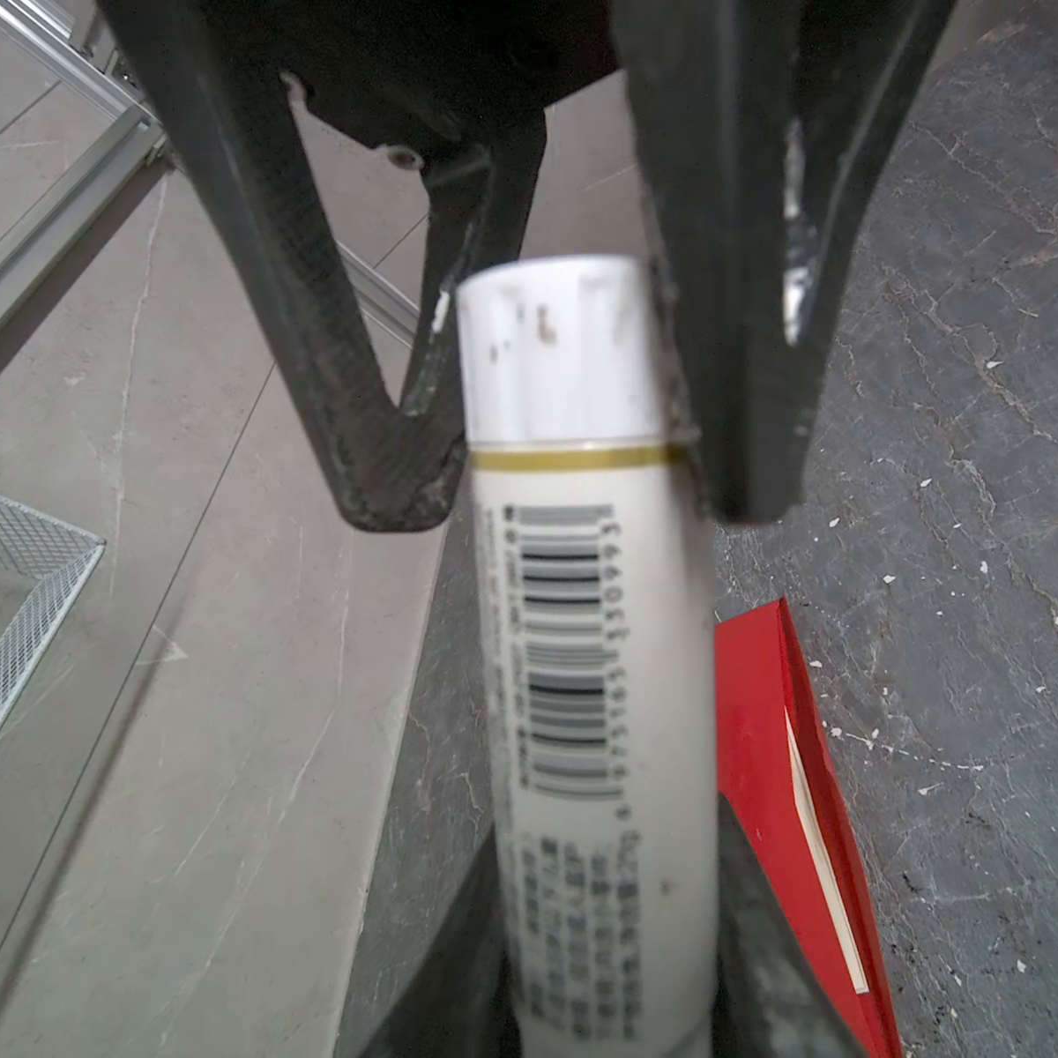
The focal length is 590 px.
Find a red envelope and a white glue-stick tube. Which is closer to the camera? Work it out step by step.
Red envelope: at (778, 780), depth ≈ 32.8 cm
White glue-stick tube: at (595, 575), depth ≈ 5.2 cm
Depths: 5.2 < 32.8
Closer: white glue-stick tube
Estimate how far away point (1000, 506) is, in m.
0.32
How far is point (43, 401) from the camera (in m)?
0.47
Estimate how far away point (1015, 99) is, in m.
0.43
